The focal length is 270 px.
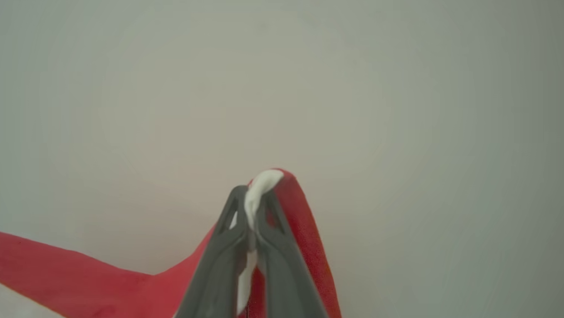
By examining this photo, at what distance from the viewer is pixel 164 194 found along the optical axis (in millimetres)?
286

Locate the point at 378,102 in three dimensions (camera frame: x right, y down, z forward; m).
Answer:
(0.084, -0.048, 0.247)

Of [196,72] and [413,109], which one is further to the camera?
[196,72]

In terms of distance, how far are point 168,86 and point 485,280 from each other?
36.5 centimetres

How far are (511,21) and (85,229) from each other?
487mm

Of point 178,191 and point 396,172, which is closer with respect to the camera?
point 396,172

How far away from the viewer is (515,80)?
259mm

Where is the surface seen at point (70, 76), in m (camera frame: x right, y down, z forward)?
(-0.251, -0.099, 0.311)

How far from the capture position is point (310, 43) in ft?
0.884

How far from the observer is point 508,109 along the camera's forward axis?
24.9cm

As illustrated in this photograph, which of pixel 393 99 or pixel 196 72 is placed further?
pixel 196 72

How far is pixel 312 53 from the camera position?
0.267 metres

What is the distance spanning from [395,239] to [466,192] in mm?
70

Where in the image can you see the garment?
(45, 276)

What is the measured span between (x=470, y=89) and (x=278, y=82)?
0.558 ft

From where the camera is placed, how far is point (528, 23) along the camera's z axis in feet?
0.864

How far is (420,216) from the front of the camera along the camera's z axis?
24.3cm

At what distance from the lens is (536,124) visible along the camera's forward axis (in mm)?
243
